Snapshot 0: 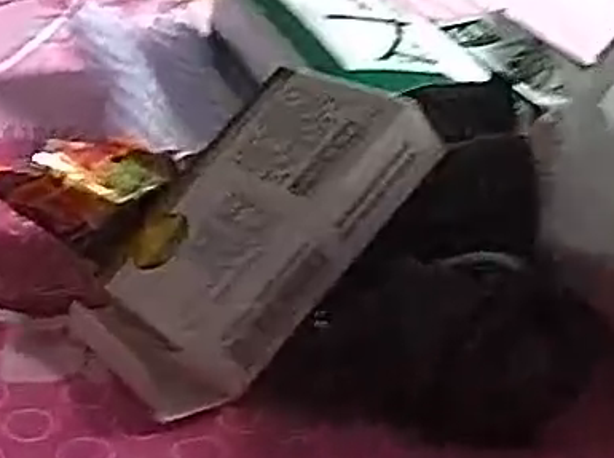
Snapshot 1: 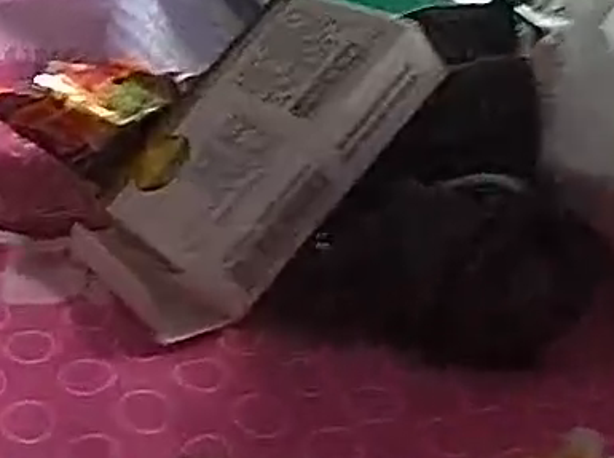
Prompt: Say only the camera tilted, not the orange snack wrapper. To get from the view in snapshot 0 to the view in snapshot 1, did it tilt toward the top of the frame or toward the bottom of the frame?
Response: toward the bottom of the frame

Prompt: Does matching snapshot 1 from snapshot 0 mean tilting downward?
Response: yes

